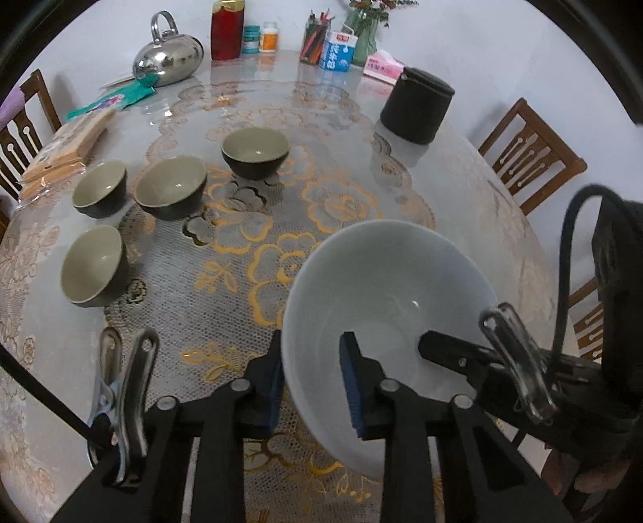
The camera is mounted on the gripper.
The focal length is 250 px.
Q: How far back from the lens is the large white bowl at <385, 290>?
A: Roughly 0.148 m
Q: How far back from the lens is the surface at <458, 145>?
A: Roughly 0.358 m
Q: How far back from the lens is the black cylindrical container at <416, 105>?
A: Roughly 0.257 m
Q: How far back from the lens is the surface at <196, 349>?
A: Roughly 0.136 m
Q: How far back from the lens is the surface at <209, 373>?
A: Roughly 0.131 m
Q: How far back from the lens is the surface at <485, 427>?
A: Roughly 0.050 m
